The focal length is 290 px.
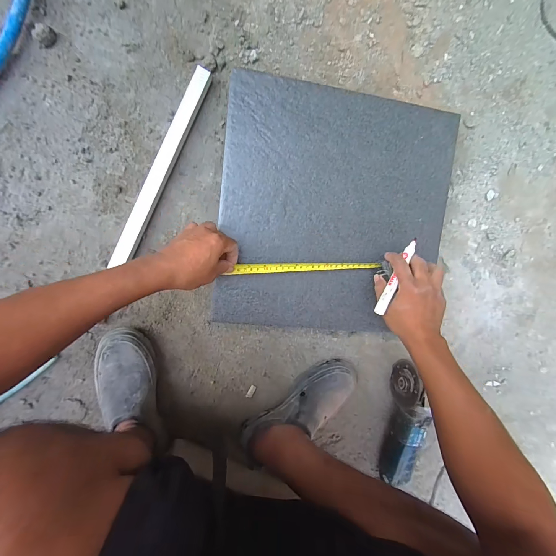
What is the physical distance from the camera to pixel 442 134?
0.505 meters

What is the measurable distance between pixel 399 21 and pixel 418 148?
0.287 m

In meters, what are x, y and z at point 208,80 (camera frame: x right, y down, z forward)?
(-0.123, -0.353, 0.510)

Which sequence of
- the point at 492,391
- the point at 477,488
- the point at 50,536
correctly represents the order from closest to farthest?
the point at 50,536
the point at 477,488
the point at 492,391

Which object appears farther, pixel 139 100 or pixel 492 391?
pixel 492 391

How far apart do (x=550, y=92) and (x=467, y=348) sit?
1.844ft

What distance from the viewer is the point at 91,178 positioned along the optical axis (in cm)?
50.6

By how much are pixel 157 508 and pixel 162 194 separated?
0.464 meters

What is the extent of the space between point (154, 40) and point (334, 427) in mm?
829

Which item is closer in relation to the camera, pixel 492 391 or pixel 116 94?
pixel 116 94

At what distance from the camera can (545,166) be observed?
595 mm

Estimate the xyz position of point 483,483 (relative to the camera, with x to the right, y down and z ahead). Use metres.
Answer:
(0.224, 0.223, 0.310)

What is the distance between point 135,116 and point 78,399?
1.747 ft

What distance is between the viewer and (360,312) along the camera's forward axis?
513 millimetres

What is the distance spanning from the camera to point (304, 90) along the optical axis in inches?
17.97

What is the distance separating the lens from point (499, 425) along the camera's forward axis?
0.337 m

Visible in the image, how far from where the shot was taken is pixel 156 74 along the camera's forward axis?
507mm

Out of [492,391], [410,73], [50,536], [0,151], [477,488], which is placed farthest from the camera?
[492,391]

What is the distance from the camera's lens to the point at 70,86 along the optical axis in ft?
1.601

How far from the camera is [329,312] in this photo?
0.504 m

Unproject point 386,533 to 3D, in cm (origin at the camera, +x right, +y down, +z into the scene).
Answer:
(13.4, 31.7, 35.4)

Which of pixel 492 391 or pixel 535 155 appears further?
pixel 492 391

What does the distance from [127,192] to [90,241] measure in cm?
10.9
